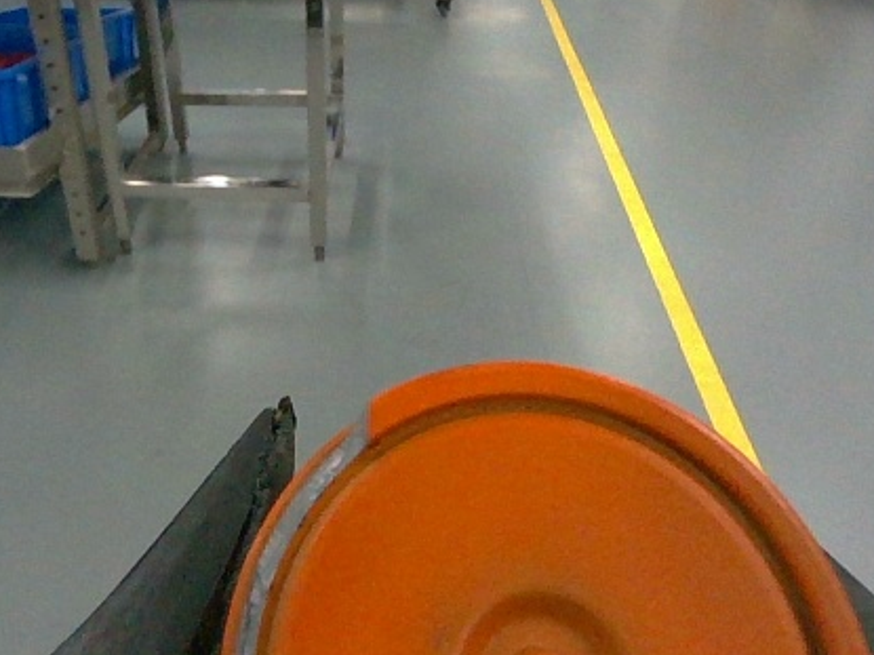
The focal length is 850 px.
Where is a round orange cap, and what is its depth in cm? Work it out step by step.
Pixel: (548, 557)
Edge pixels: (253, 543), (816, 543)
Apparent size = 816 - 253 = 563 px
True size ≈ 4.4 cm
Distance = focal length * true size / apparent size = 850 * 4.4 / 563 = 6.6 cm
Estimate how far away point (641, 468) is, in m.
0.065
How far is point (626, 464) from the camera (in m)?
0.064
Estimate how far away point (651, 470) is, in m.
0.070
